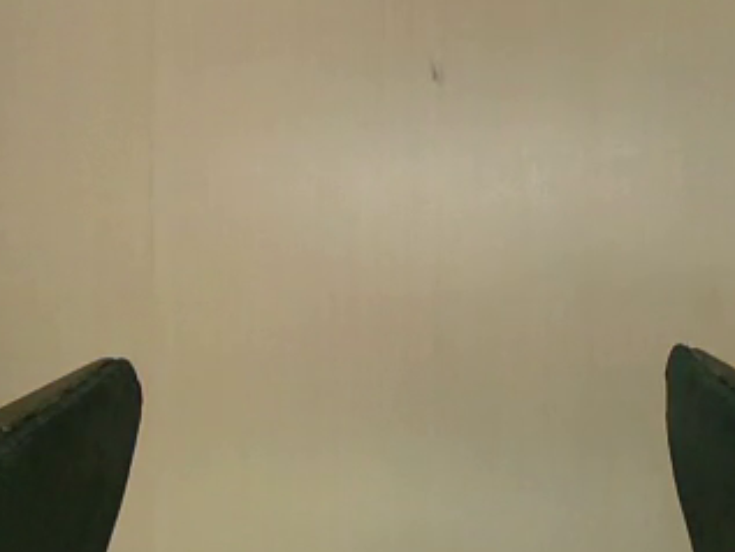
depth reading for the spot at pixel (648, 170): 0.315 metres
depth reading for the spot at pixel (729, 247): 0.302 metres
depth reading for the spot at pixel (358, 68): 0.370 metres
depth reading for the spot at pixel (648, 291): 0.315 metres
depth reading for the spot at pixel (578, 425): 0.327 metres
